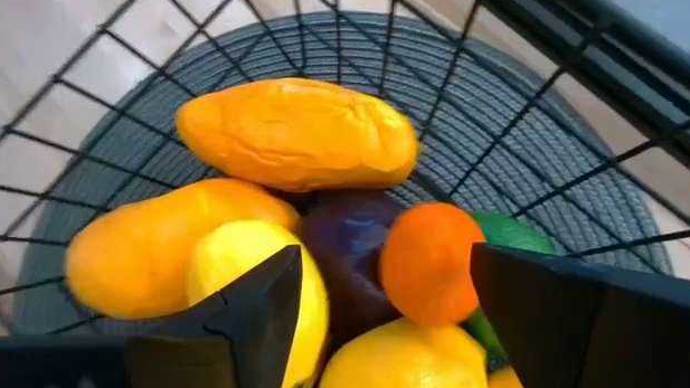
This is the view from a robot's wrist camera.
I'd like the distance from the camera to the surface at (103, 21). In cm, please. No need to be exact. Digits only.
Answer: 26
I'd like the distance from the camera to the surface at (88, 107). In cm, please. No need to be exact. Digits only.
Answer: 25
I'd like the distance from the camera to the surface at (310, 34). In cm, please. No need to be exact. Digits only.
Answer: 22
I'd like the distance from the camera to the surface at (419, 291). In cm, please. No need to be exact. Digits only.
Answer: 12
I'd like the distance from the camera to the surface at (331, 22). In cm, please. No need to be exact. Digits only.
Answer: 22
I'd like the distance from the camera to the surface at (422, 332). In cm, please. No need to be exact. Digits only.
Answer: 14
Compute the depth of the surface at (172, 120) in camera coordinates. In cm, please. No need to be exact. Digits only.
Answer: 24
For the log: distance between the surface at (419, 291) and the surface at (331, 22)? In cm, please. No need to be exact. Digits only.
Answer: 17
